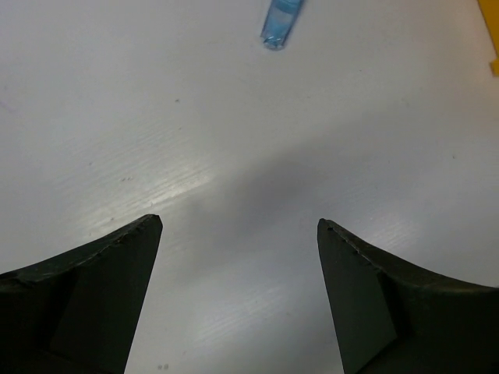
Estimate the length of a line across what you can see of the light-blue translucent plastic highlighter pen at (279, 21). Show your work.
Real span ≈ 2.3 cm
Edges: (266, 15), (292, 27)
Apparent span = √((292 − 266)² + (27 − 15)²) = 29 px
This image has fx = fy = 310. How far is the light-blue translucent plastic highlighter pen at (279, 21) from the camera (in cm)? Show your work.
Depth = focal length × real span / apparent span = 310 × 2.3 / 29 = 24.6 cm
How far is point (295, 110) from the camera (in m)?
0.26
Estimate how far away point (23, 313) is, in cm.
6.2
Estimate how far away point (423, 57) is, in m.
0.27
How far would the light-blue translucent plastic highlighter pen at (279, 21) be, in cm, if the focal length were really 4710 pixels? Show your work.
Depth = focal length × real span / apparent span = 4710 × 2.3 / 29 = 373.6 cm
